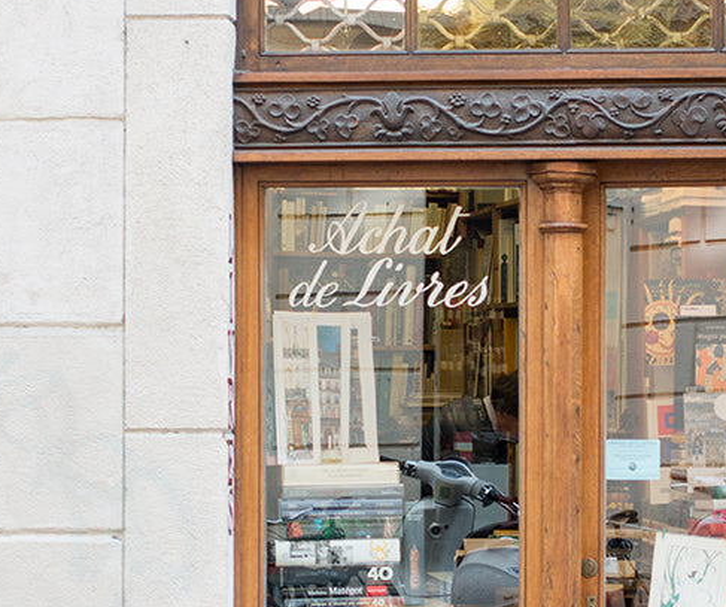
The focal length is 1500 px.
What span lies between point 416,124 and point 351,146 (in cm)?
22

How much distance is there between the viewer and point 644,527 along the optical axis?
5114mm

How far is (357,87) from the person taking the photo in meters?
4.98

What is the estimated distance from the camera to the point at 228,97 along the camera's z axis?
487 cm

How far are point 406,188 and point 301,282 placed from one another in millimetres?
466

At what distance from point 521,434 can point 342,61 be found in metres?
1.37

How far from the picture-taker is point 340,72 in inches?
197

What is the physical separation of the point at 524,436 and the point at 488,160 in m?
0.91

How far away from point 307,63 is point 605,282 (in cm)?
123

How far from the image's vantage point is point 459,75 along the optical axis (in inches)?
196

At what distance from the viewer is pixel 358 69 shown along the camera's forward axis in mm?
5011

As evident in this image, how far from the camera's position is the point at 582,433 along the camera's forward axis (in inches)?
198

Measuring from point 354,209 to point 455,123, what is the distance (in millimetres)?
435

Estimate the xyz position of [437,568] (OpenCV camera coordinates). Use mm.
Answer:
(251, 897, 5084)

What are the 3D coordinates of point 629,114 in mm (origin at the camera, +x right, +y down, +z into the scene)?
(855, -609, 4987)

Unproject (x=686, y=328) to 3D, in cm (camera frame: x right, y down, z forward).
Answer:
(107, 9, 514)

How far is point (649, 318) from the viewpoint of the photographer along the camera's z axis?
16.8 feet

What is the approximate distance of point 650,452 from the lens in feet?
16.7
